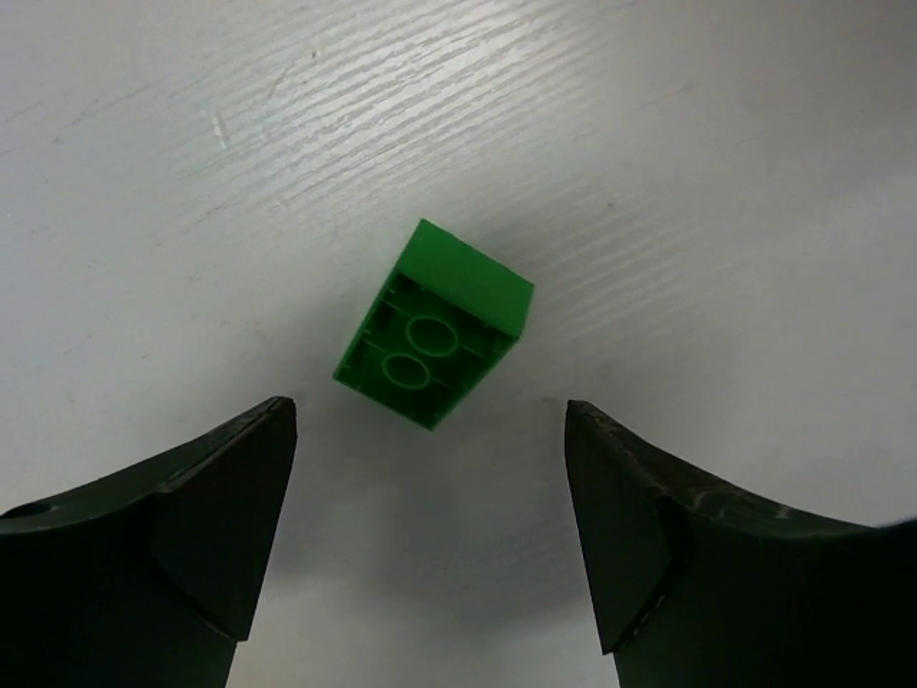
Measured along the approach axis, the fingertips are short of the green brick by 0.005 m.
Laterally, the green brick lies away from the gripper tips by 0.005 m right.
